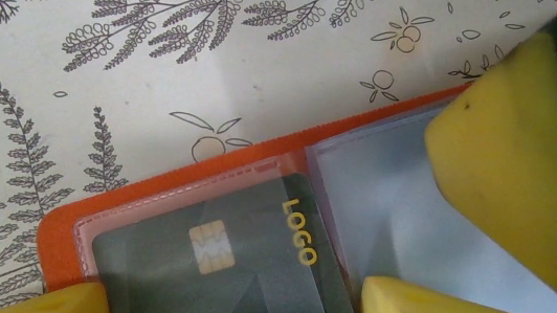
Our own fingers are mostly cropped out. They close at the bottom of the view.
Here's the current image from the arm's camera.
You point straight at the black VIP card located at [219, 284] after moving 0.1 inches to the left and 0.2 inches up.
